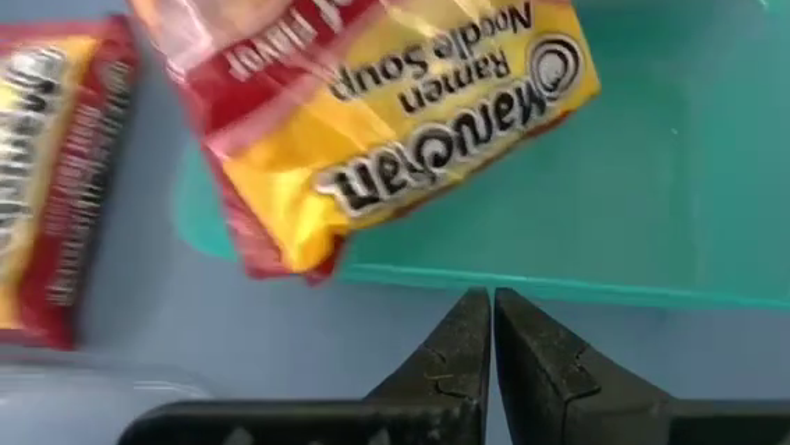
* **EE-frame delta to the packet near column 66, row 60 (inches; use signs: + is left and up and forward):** 6.4, 2.2, 3.7
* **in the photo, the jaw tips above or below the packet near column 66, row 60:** below
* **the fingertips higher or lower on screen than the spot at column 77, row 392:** higher
